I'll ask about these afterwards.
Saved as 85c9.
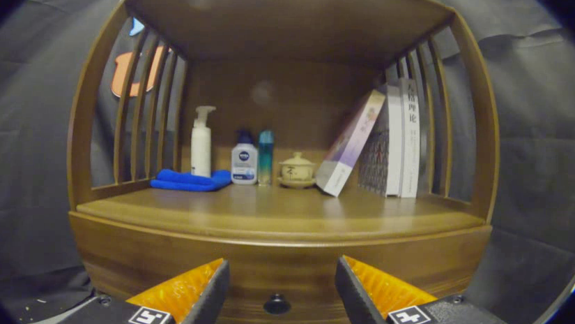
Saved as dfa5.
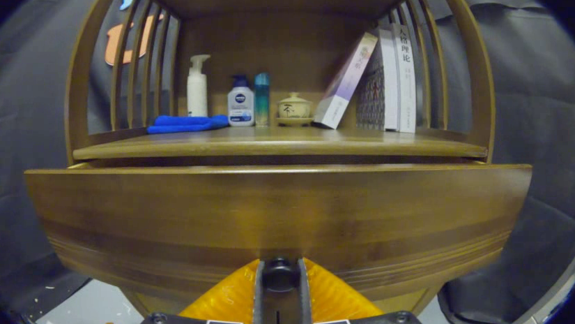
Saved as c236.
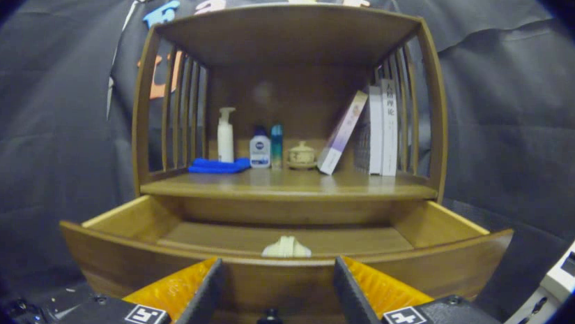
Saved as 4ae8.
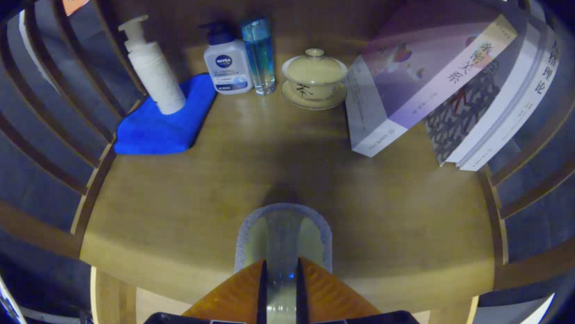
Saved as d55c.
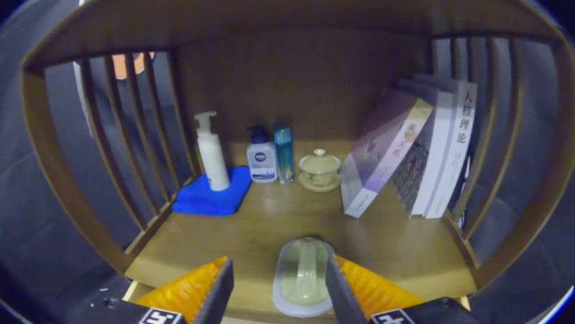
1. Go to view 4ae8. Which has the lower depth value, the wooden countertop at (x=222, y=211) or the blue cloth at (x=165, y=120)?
wooden countertop
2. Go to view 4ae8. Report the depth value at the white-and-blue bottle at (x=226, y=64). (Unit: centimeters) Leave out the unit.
26.9
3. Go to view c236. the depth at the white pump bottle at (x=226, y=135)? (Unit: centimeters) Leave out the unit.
60.6
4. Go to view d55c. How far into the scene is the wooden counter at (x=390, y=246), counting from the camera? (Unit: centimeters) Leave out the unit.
28.9
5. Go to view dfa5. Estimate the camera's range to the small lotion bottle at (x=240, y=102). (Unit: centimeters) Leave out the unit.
48.7
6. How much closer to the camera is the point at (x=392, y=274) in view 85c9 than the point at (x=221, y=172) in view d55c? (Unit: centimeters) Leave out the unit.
26.1
